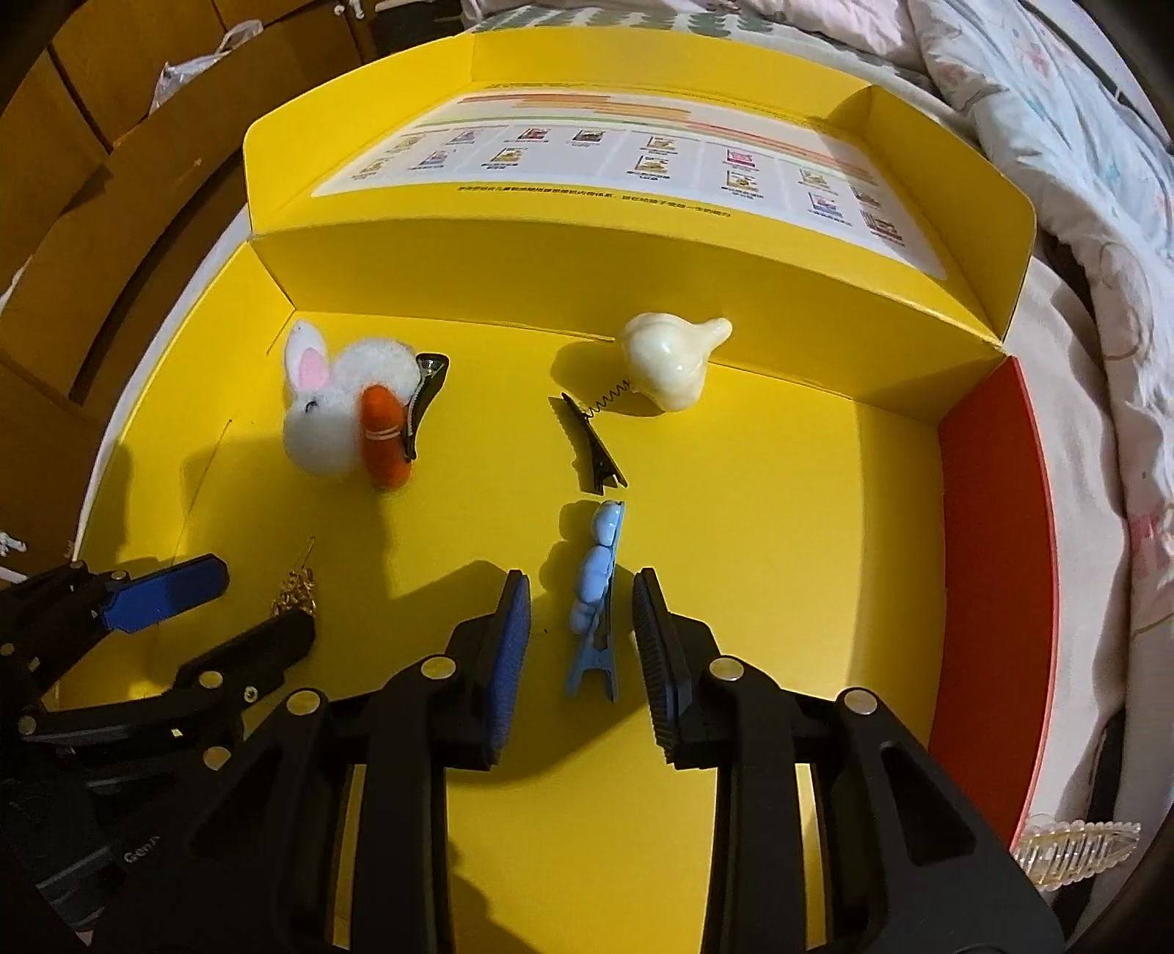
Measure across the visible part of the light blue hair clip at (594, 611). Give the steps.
True size ~ 4.5 cm
Opposite edges: (593, 668), (598, 509)
Size in pixels = sqrt((598 - 593)**2 + (668 - 509)**2) = 159 px
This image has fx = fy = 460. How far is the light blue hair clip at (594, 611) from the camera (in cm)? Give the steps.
Depth = focal length * true size / size in pixels = 460 * 4.5 / 159 = 13.0 cm
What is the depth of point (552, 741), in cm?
11.4
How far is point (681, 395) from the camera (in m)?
0.135
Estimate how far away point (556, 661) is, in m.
0.123
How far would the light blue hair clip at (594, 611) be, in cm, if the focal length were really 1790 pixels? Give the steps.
Depth = focal length * true size / size in pixels = 1790 * 4.5 / 159 = 50.7 cm
